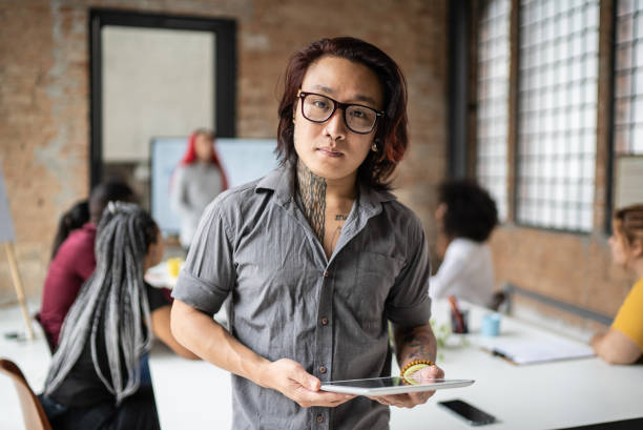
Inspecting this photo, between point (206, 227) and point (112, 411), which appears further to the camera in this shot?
point (112, 411)

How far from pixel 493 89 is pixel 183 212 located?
12.1 feet

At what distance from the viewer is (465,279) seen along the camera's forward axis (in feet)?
11.8

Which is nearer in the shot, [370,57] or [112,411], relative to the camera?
[370,57]

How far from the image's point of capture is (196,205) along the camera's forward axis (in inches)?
234

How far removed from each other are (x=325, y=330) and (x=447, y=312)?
7.18 ft

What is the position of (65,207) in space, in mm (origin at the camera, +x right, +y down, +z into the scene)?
(-2665, -77, 6219)

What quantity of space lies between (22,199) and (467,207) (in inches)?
182

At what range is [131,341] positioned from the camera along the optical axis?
225 centimetres

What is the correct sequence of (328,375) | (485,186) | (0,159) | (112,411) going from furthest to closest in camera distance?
(485,186) > (0,159) > (112,411) > (328,375)

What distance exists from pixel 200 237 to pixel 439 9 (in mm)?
6710

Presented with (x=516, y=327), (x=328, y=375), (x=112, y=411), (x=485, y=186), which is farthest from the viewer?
(x=485, y=186)

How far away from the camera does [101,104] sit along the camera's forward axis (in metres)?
6.33

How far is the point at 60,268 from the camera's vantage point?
2672mm

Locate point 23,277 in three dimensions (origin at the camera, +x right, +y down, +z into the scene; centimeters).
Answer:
(-307, 64, 616)

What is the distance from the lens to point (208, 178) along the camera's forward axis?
5.95 metres

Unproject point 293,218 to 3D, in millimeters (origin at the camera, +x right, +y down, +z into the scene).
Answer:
(-59, 7, 1275)

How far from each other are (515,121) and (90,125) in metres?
4.46

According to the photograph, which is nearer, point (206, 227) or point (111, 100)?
point (206, 227)

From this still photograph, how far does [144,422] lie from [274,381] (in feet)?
4.06

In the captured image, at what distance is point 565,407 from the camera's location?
1937 millimetres

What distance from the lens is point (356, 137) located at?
1261mm

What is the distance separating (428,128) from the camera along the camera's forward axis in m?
7.34
